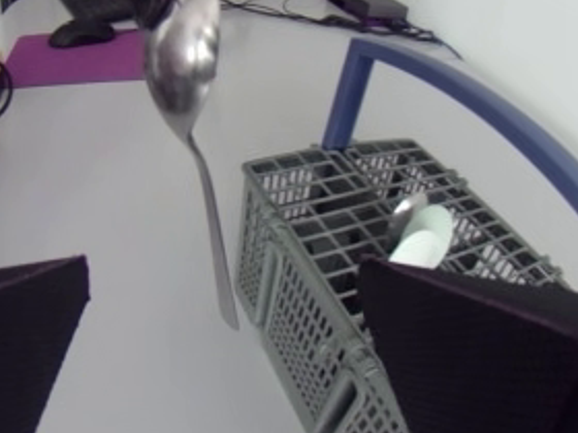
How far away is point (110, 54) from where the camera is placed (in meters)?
0.71

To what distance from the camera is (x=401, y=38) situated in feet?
3.27

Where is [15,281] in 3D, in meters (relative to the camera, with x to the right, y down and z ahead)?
(-0.049, 0.013, 0.075)

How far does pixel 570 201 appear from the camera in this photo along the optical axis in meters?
0.17

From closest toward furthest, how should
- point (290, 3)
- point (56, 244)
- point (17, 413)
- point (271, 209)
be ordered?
point (17, 413) → point (271, 209) → point (56, 244) → point (290, 3)

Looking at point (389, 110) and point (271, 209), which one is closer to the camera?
point (271, 209)

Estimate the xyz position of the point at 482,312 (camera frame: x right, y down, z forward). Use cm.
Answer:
(3.0, 1.6, 6.9)

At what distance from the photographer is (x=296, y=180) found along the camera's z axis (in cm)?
31.8

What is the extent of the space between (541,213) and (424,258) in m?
0.40

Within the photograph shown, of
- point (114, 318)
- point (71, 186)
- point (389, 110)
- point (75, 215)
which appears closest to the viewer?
point (114, 318)

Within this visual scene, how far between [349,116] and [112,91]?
43.0 centimetres

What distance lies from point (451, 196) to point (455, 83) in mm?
115

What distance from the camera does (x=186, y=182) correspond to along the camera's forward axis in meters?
0.48

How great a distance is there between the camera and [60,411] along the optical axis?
0.877 feet

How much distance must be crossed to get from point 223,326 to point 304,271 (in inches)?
4.87

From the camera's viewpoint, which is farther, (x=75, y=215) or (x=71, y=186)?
(x=71, y=186)

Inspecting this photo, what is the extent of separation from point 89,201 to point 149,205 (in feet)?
0.20

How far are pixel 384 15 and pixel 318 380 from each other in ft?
3.18

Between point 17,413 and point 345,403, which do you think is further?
point 345,403

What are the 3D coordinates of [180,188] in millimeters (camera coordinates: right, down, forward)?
(-111, -28, 472)

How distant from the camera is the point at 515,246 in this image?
0.28 metres

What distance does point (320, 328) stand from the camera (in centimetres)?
25.3

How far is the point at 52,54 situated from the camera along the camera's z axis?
690mm
